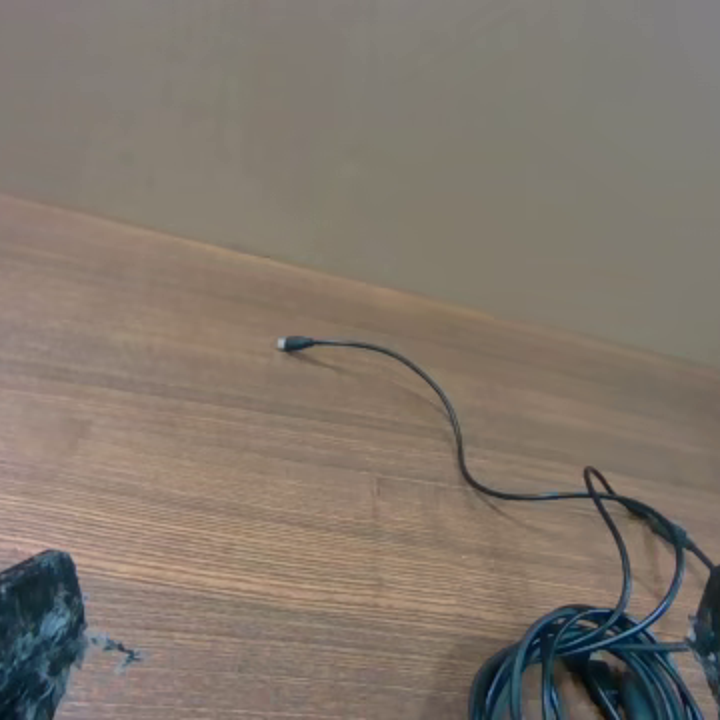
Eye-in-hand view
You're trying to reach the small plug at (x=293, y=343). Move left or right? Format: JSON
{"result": "left"}
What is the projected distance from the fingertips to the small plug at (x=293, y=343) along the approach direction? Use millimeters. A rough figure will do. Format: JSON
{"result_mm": 367}
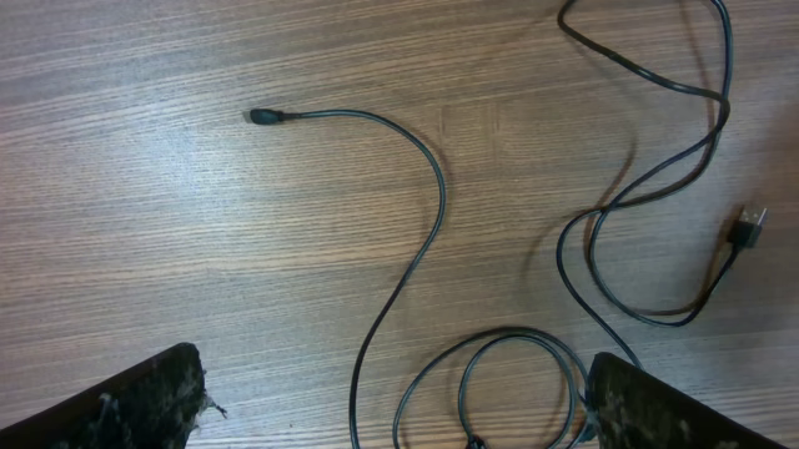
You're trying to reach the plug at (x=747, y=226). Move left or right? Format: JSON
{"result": "right"}
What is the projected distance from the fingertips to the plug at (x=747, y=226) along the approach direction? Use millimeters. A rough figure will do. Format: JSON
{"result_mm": 180}
